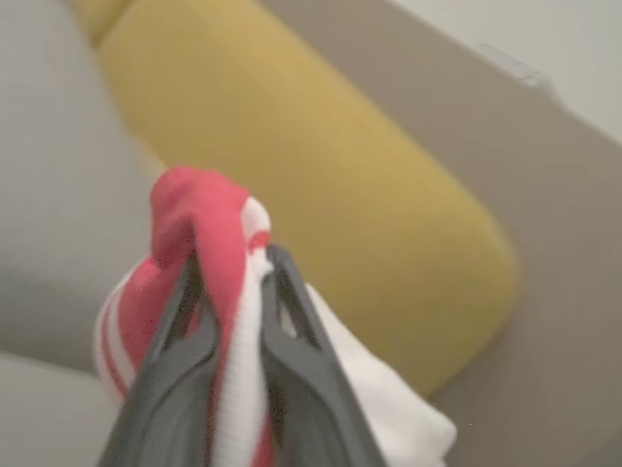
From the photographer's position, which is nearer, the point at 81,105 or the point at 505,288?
the point at 505,288

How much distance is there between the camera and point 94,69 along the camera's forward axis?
1.146m

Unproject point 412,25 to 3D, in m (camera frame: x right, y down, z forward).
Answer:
(0.212, -0.442, 1.257)

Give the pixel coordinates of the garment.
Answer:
[213, 225]

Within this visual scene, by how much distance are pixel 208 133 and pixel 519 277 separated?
0.537 metres

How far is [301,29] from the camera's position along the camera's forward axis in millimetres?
1491

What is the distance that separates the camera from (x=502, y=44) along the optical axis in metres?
1.414

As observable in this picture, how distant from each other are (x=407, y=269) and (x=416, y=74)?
624 mm

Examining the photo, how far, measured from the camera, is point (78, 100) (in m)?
0.923

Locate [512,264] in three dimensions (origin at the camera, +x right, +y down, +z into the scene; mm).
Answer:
(301, 46, 927)

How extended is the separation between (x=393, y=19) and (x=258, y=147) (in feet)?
1.954

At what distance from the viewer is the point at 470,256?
2.426 feet

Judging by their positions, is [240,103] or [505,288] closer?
[505,288]

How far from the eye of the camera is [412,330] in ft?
2.439

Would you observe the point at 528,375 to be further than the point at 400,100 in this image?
No

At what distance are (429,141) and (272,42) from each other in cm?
34.3

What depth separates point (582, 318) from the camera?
0.842 metres

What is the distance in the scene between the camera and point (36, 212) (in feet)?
1.946
